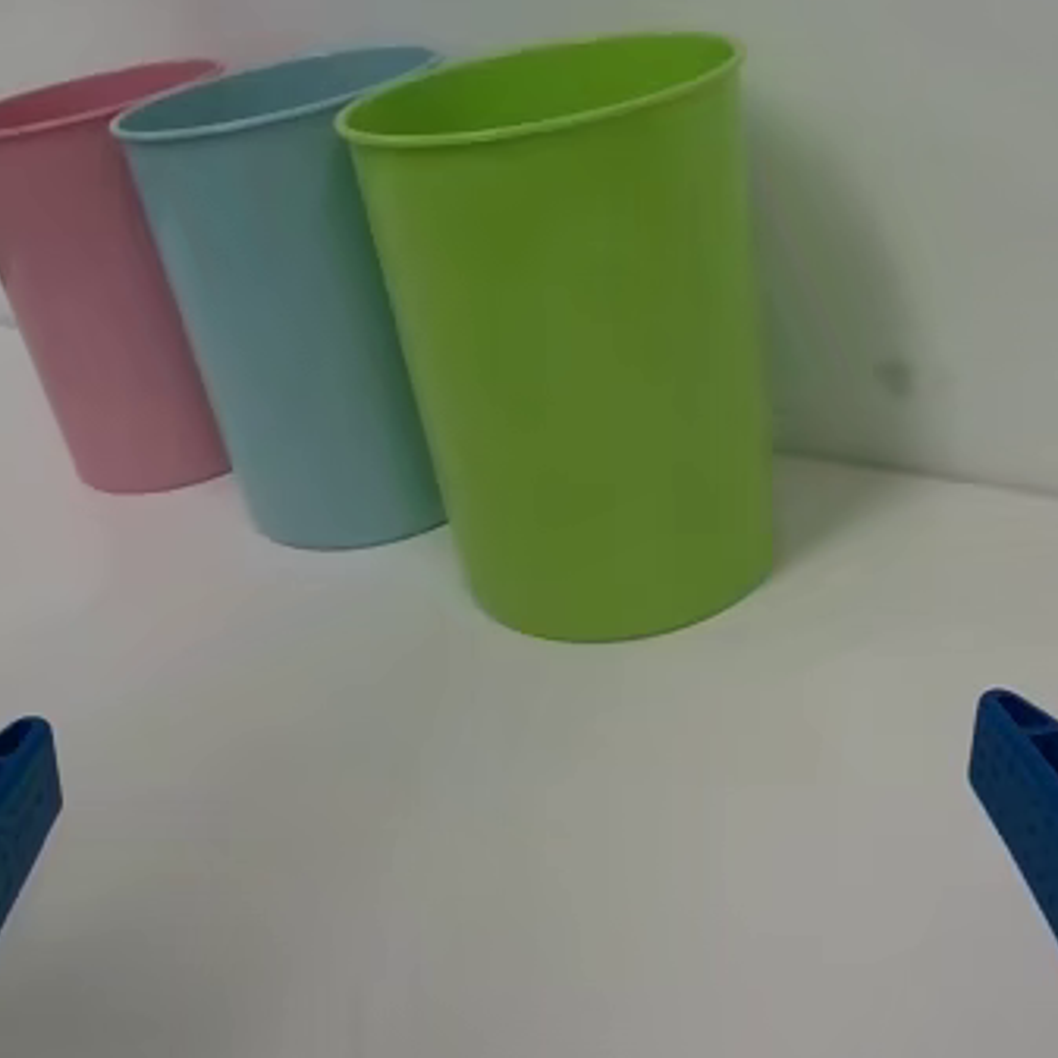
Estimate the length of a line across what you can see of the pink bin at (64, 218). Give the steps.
Physical size ≈ 25.2 cm
Edges: (81, 81), (87, 483)
Apparent size = √((87 − 81)² + (483 − 81)²) = 402 px
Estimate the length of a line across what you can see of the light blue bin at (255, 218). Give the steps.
Physical size ≈ 25.7 cm
Edges: (274, 65), (280, 539)
Apparent size = √((280 − 274)² + (539 − 65)²) = 474 px
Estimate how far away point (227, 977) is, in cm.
39.7
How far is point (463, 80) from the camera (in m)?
0.562
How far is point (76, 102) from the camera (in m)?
0.774
